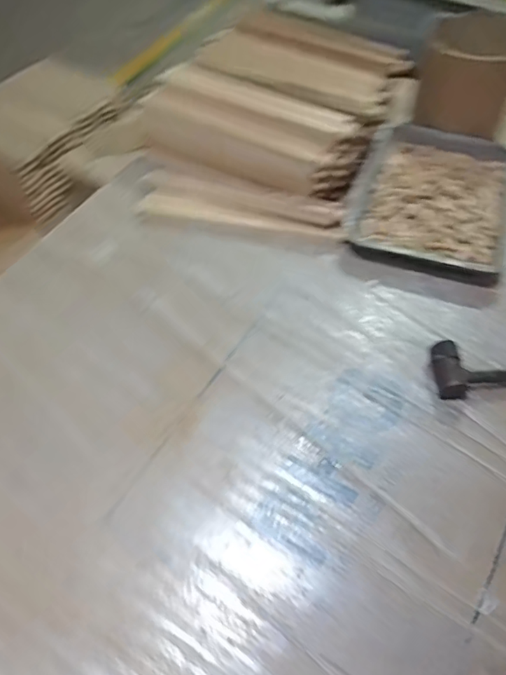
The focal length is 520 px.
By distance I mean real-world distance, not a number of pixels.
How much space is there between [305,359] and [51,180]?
151.3 cm

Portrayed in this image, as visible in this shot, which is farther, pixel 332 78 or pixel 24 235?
pixel 24 235

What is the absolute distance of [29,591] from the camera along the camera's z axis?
0.655 metres

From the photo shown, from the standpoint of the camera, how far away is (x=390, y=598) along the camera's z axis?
63.8cm

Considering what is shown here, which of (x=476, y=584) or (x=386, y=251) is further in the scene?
(x=386, y=251)

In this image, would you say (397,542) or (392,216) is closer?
(397,542)

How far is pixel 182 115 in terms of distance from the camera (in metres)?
1.030

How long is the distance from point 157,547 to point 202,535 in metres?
0.061

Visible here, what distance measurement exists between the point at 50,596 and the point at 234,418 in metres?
0.339

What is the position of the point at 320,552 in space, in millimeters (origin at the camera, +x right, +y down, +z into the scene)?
(91, 288, 674)

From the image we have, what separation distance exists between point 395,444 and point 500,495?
162 mm

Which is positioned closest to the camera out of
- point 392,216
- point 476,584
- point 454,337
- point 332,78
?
point 476,584

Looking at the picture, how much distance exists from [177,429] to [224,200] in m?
0.474

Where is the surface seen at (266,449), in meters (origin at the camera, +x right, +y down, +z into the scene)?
(0.021, 0.168, 0.768)

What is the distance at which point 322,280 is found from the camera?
929mm

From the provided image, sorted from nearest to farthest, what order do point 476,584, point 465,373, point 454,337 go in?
point 476,584, point 465,373, point 454,337

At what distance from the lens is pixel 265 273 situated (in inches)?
36.76

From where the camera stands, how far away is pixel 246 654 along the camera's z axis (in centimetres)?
60.3

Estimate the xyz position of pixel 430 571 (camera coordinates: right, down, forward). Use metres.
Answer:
(0.235, 0.309, 0.653)

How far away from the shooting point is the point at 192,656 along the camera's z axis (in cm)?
60.5

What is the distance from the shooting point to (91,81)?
204.2cm

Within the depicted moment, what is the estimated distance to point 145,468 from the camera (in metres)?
0.761

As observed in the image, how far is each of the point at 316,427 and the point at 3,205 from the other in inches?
76.26
